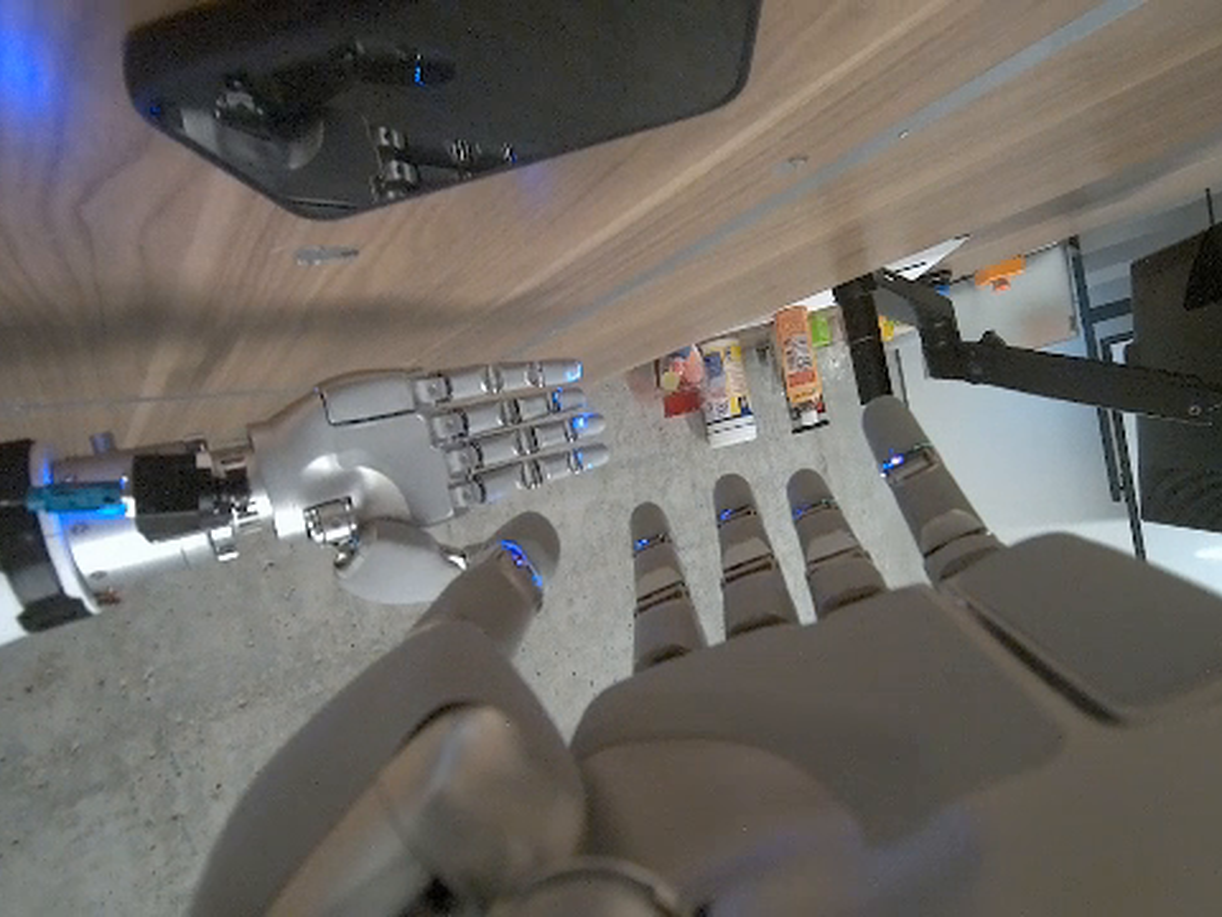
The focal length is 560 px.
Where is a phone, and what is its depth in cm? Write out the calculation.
Pixel: (444, 92)
Endpoints: (138, 110), (711, 110)
Span in the image = 711 - 138 = 573 px
Real span ≈ 17.4 cm
Depth = focal length × real span / span in the image = 560 × 17.4 / 573 = 17.0 cm
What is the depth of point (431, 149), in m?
0.20
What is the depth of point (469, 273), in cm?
34.6
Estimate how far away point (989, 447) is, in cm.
194.4
